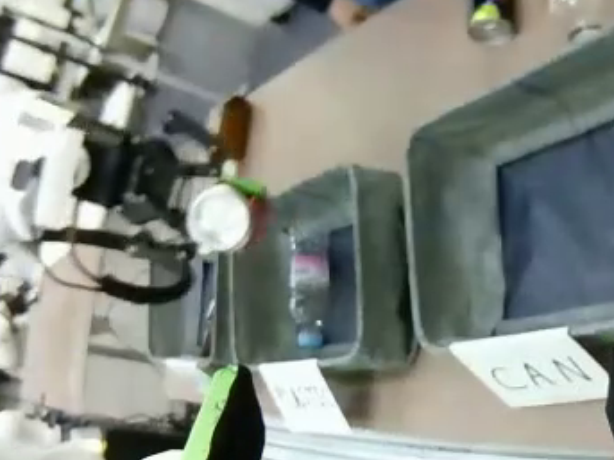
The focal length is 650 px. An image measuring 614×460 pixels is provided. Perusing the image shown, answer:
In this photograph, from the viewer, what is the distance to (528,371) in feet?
1.698

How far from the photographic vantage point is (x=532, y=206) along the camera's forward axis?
0.620 metres

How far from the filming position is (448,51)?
34.62 inches

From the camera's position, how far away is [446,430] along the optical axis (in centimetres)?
67.9

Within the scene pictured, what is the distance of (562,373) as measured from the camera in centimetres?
49.5

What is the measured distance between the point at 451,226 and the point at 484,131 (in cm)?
10.0

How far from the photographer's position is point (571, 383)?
0.496 metres

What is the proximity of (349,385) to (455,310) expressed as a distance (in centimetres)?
26.1

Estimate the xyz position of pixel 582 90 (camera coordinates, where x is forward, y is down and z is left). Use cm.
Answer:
(52.9, -12.4, -24.0)

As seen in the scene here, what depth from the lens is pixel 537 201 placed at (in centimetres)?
61.6

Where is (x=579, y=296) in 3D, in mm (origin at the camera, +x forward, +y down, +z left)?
(557, 62, -246)

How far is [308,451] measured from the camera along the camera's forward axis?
1.107 meters

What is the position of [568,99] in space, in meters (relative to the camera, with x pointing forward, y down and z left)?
(0.547, -0.119, -0.234)

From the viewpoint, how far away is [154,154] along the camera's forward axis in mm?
549

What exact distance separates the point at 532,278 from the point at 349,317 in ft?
0.916
